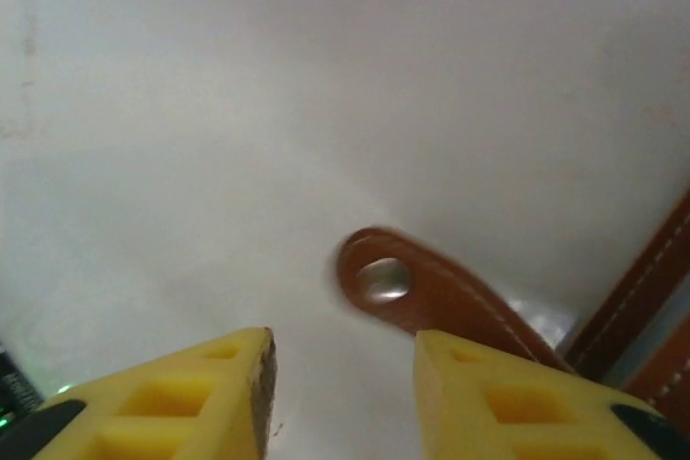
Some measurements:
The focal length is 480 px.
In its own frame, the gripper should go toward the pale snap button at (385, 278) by 0.009 m to the right and 0.004 m up.
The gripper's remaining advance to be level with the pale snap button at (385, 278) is 0.018 m.
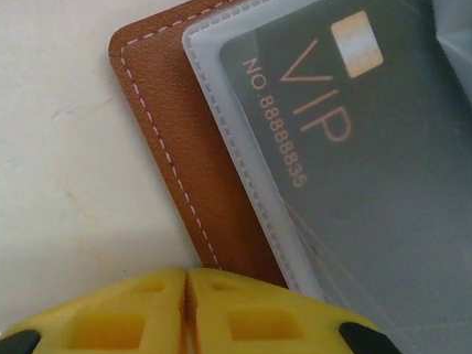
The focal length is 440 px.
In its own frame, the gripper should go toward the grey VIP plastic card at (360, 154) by 0.033 m to the right and 0.029 m up.
